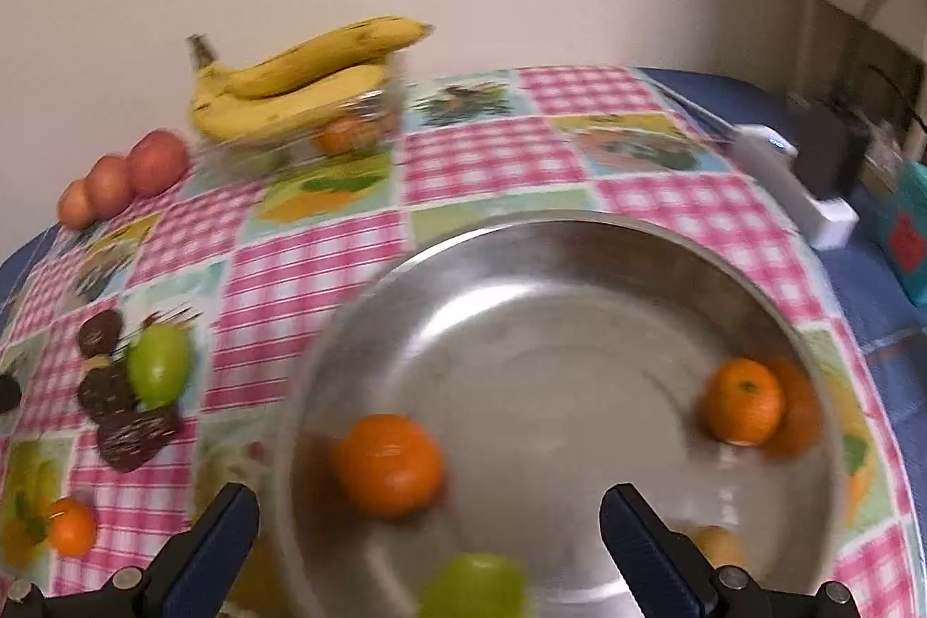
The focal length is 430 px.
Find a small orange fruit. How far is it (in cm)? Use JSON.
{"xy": [387, 462], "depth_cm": 15.1}
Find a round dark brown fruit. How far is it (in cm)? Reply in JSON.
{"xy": [98, 336], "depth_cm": 24.4}
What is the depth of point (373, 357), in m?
0.20
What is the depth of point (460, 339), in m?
0.21
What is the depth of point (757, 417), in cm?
13.3
